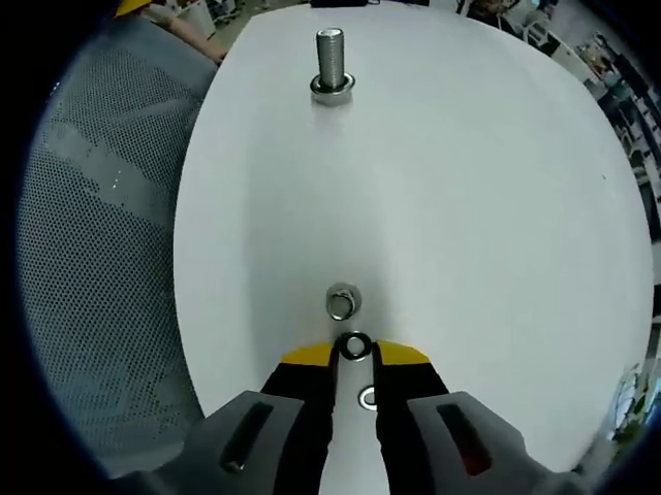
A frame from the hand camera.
Camera-to-point (518, 293) range?
A) 25.7 cm
B) 13.0 cm
B)
Camera-to-point (348, 107) range?
A) 29.4 cm
B) 15.9 cm
C) 54.3 cm
B)
Camera-to-point (362, 61) range?
A) 17.5 cm
B) 33.4 cm
A)
Camera-to-point (181, 182) range?
A) 15.0 cm
B) 9.4 cm
A)
Camera-to-point (510, 134) range?
A) 10.7 cm
B) 15.8 cm
B)
Camera-to-point (269, 221) range?
A) 3.7 cm
B) 5.8 cm
C) 14.1 cm
D) 9.0 cm
C)
